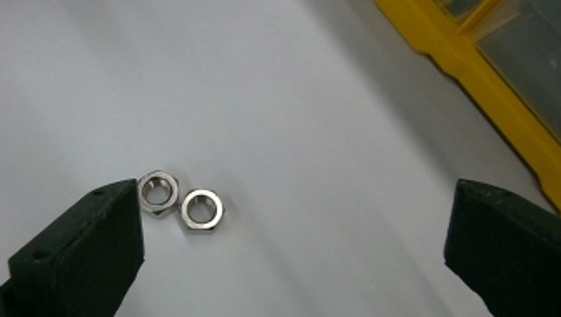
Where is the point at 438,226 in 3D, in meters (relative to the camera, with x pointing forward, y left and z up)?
(0.210, -0.090, -0.039)

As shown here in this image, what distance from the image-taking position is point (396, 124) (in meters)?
0.231

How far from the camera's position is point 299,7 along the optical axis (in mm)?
253

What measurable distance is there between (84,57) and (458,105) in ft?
0.774

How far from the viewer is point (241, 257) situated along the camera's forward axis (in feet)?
0.597

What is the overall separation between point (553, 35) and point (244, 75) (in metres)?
0.167

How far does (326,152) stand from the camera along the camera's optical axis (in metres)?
0.214

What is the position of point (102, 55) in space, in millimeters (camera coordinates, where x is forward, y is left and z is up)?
(210, 105, 61)

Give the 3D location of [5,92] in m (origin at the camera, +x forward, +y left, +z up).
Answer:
(0.191, 0.150, 0.036)

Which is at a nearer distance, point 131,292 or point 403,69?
point 131,292

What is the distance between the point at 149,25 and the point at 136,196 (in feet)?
0.553

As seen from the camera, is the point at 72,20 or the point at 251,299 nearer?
the point at 251,299

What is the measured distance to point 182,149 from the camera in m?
0.198

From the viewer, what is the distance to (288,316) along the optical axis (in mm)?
176

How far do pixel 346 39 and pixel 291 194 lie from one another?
11.8 cm

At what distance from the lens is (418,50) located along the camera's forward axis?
0.829 ft

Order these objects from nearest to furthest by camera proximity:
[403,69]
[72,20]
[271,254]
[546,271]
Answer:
[546,271]
[271,254]
[72,20]
[403,69]

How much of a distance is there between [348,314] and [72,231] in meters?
0.150

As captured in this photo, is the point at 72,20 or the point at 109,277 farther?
the point at 72,20

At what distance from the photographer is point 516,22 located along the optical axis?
8.28 inches

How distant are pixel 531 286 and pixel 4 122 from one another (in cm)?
23.0

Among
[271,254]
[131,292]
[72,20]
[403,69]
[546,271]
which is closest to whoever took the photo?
[546,271]

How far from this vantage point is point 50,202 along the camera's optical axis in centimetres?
17.4
